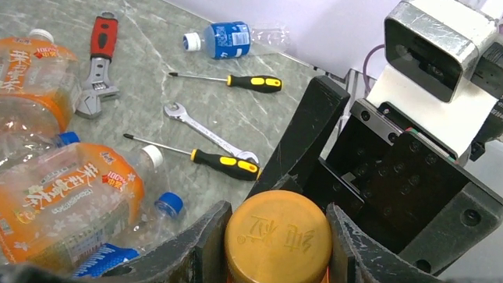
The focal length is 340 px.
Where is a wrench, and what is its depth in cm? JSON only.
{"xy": [175, 110], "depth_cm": 53.3}
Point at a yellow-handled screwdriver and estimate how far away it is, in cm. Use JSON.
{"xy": [265, 84], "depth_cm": 61.5}
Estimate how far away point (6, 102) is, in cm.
37.1
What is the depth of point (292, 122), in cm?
18.7
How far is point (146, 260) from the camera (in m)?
0.08
